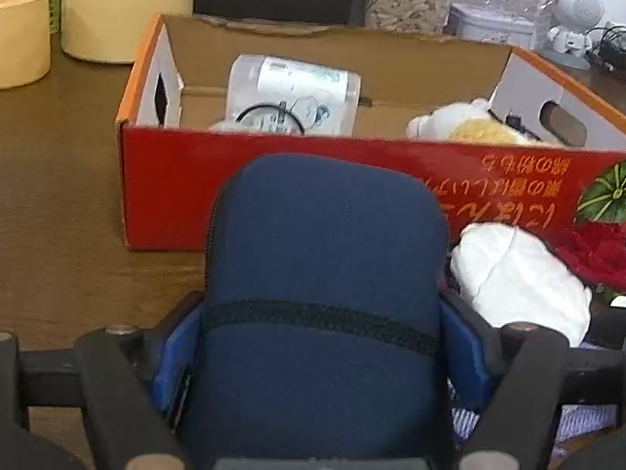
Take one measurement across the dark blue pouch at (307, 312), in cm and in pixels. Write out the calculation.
True size ≈ 5.5 cm
Edge pixels: (199, 313), (441, 312)
Apparent size = sqrt((441 - 199)^2 + (313 - 312)^2) = 242 px
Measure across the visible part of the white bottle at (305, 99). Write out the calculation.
True size ≈ 8.3 cm
Edge pixels: (227, 90), (357, 105)
Apparent size = sqrt((357 - 227)^2 + (105 - 90)^2) = 131 px
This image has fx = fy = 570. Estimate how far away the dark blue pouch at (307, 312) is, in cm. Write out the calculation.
Distance from the camera = focal length * true size / apparent size = 570 * 5.5 / 242 = 13.0 cm
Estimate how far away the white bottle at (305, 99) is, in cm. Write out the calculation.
Distance from the camera = focal length * true size / apparent size = 570 * 8.3 / 131 = 36.1 cm
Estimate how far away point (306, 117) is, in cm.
35.8
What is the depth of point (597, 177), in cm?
31.3
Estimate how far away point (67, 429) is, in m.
0.18
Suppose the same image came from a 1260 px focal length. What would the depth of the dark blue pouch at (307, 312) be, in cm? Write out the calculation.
Distance from the camera = focal length * true size / apparent size = 1260 * 5.5 / 242 = 28.6 cm
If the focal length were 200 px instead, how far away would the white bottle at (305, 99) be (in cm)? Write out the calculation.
Distance from the camera = focal length * true size / apparent size = 200 * 8.3 / 131 = 12.7 cm
